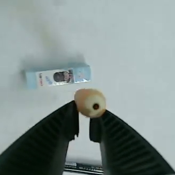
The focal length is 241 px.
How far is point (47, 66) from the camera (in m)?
0.245
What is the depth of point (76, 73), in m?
0.251
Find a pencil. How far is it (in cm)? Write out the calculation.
Pixel: (90, 101)
Edges: (75, 103), (105, 103)
Apparent size = 105 - 75 = 30 px
Real size ≈ 1.6 cm
Depth = focal length · real size / apparent size = 241 · 1.6 / 30 = 12.9 cm
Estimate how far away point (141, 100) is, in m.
0.269
